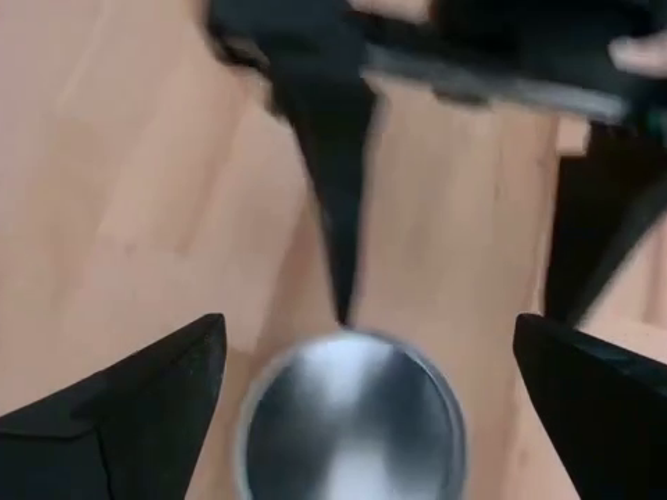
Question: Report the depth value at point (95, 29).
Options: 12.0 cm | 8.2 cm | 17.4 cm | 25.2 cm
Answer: 25.2 cm

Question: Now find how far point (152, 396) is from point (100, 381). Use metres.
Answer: 0.008 m.

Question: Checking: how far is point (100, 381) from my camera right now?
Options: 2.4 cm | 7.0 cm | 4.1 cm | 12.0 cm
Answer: 7.0 cm

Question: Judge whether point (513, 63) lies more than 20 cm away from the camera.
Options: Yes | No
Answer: No

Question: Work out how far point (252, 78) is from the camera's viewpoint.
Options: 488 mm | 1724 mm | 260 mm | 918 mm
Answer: 260 mm

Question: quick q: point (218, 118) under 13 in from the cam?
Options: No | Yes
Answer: Yes

